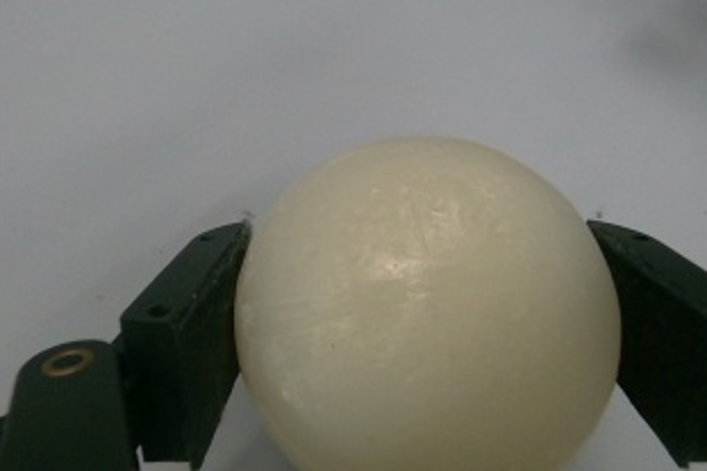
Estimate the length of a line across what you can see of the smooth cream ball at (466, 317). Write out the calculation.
Actual span ≈ 6.0 cm
Endpoints: (237, 317), (619, 317)
Span in the image = 619 - 237 = 382 px
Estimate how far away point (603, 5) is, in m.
0.18
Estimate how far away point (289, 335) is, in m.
0.07
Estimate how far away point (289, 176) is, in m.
0.14
